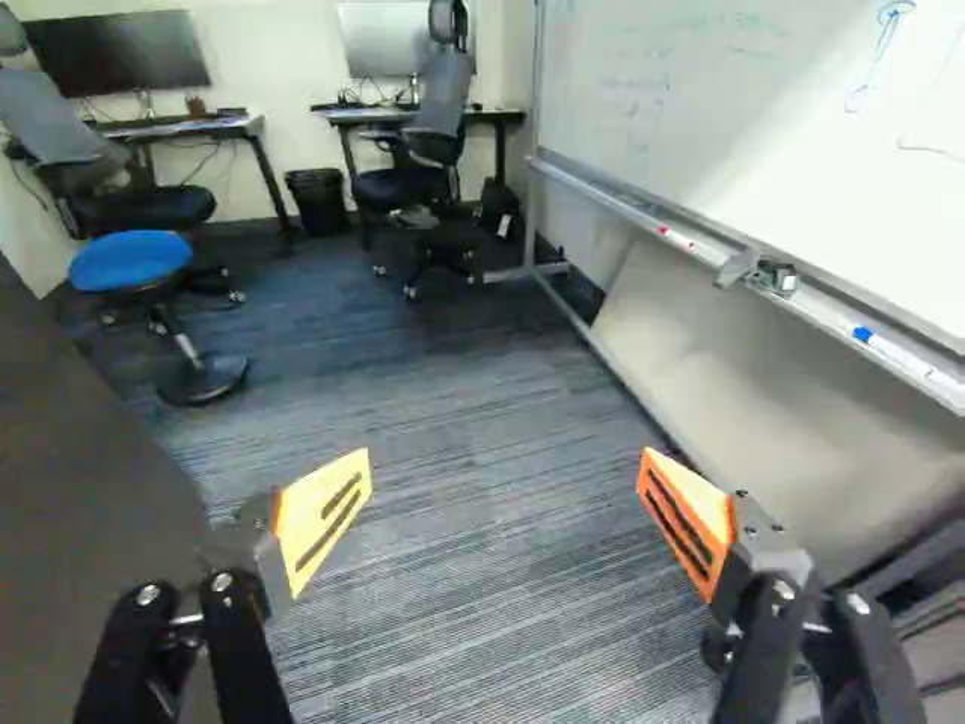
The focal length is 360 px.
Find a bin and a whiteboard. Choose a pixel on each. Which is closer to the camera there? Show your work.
Bin: pixel (315, 201), depth ≈ 258.5 cm
Whiteboard: pixel (741, 121), depth ≈ 75.7 cm
Comparison: 75.7 < 258.5
Answer: whiteboard
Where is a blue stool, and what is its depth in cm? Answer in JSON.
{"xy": [131, 261], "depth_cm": 107.3}
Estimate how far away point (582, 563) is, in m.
0.983
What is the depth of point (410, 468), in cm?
118.9
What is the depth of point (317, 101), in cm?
241.5
